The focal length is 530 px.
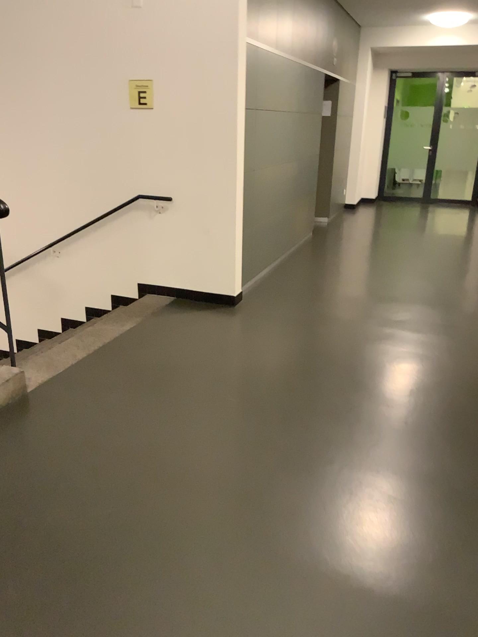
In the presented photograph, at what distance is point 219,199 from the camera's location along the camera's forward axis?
4336 millimetres

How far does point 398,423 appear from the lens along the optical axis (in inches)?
110

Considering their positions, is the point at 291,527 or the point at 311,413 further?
the point at 311,413

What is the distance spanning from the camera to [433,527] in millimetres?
2084

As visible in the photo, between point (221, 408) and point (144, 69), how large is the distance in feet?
9.40

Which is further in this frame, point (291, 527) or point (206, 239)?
point (206, 239)

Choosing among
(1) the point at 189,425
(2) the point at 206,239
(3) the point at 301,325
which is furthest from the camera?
(2) the point at 206,239

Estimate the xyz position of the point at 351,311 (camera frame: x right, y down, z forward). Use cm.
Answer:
(95, 0, 443)

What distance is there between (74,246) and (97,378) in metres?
2.12

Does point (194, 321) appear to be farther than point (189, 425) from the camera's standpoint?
Yes

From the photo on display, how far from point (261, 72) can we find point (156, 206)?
149 centimetres

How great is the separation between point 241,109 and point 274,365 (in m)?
2.06

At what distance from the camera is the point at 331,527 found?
81.4 inches

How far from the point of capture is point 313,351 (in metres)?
3.67

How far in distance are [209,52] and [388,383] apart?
2.77 meters

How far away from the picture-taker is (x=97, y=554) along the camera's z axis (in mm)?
1913

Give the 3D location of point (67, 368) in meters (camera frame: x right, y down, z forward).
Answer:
(-1.08, 0.36, 3.35)

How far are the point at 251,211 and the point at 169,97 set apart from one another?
1201 millimetres

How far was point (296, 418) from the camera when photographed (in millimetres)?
2844

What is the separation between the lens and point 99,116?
4496 mm

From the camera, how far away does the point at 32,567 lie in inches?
73.0

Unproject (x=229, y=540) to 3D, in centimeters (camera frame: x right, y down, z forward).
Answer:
(-3, 86, 200)

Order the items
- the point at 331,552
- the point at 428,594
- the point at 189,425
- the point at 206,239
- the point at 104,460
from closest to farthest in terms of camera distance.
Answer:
1. the point at 428,594
2. the point at 331,552
3. the point at 104,460
4. the point at 189,425
5. the point at 206,239
